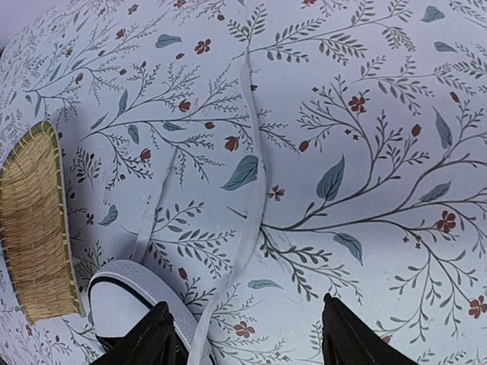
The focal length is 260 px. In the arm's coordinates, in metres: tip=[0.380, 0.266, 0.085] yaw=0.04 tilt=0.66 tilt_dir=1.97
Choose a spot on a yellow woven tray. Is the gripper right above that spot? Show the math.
Yellow woven tray: at (34, 235)
Spot straight below the gripper: (277, 276)
Gap right in the picture ≈ -0.274 m
Gap up in the picture ≈ 0.017 m
Picture right, in the arm's axes = (cos(yaw), sin(yaw)) = (cos(0.04), sin(0.04)) = (0.999, 0.040)
Picture up, in the arm's axes = (-sin(yaw), cos(yaw)) = (-0.040, 0.999)
Move = gap right * picture right + gap up * picture up = -0.274 * (0.999, 0.040) + 0.017 * (-0.040, 0.999) = (-0.274, 0.006) m
Goal = tip + move = (0.380, 0.266) + (-0.274, 0.006) = (0.106, 0.272) m
Distance to move = sqrt((-0.274)^2 + 0.006^2) = 0.274 m
Lined up (within 0.02 m)? 0.274 >= 0.02, so no
